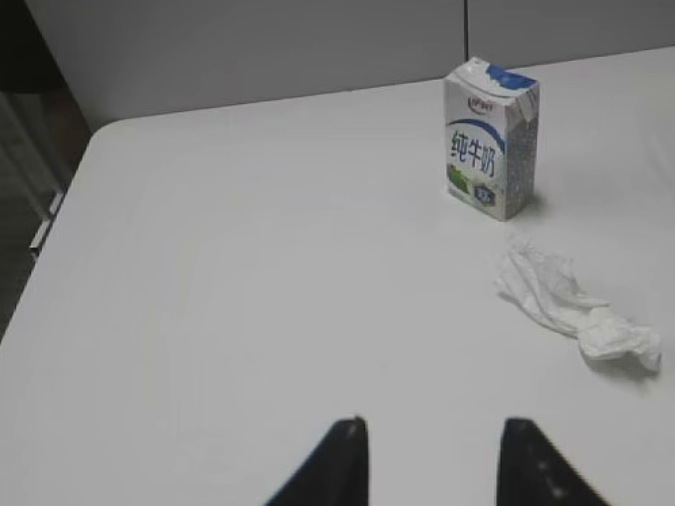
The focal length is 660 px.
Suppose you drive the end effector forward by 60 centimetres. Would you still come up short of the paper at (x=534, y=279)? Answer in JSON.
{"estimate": false}

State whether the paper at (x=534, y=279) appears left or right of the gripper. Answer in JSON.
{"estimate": "right"}

